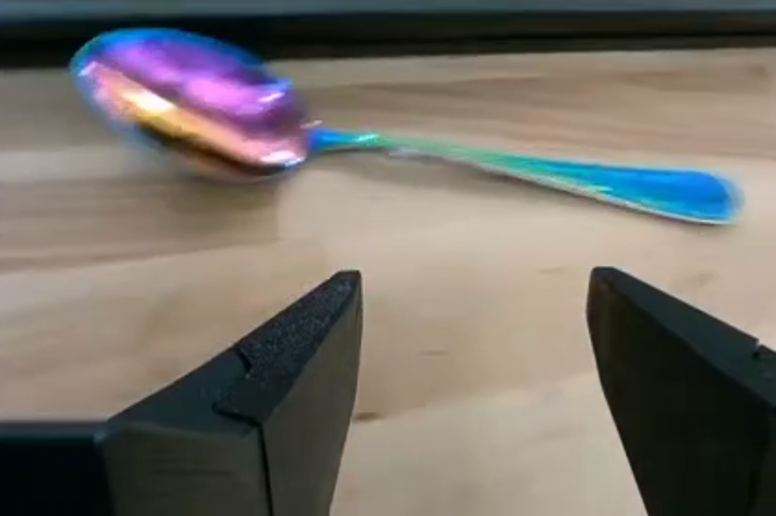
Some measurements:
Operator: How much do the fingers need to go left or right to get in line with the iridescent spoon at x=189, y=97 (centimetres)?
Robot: Should be 6.2 cm left.
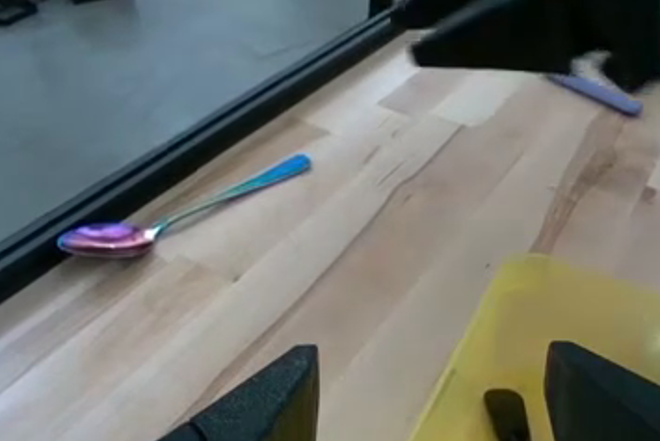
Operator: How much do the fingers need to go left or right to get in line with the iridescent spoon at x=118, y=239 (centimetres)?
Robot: Should be 16.6 cm left.
